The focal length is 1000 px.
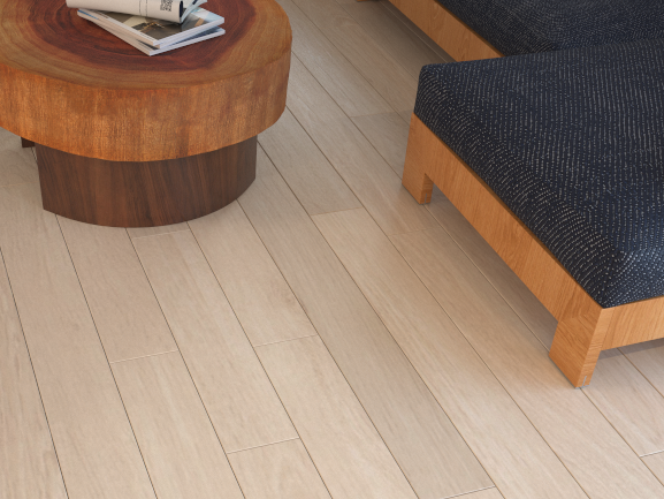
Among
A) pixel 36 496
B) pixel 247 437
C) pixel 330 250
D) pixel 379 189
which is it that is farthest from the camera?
pixel 379 189

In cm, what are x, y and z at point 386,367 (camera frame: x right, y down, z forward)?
(13, 29, 245)

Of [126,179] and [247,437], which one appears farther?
[126,179]

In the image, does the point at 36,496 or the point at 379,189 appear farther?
the point at 379,189

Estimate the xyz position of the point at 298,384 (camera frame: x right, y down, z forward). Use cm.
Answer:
(-8, 32, 237)

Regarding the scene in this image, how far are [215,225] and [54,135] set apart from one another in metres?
0.51

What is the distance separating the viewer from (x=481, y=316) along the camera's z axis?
2650 millimetres

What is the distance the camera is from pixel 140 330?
2.49 metres

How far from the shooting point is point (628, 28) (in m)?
3.27

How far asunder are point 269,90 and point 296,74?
1.00 m

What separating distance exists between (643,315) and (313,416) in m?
0.79

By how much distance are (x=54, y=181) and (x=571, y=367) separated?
149 cm

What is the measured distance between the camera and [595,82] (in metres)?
2.85

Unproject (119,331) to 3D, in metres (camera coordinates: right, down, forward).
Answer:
(-0.53, 0.20, 2.48)

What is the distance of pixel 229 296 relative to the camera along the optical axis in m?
2.64

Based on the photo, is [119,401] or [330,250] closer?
[119,401]

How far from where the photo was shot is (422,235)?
2953mm

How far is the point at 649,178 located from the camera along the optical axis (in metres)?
2.44

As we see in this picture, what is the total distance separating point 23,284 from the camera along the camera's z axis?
2618mm

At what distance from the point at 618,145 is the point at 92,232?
4.62 ft

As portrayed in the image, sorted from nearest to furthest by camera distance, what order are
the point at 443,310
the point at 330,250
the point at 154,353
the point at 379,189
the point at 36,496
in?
the point at 36,496, the point at 154,353, the point at 443,310, the point at 330,250, the point at 379,189

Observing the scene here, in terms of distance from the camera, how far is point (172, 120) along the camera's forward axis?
2.65 m

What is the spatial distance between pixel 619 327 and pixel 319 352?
704mm
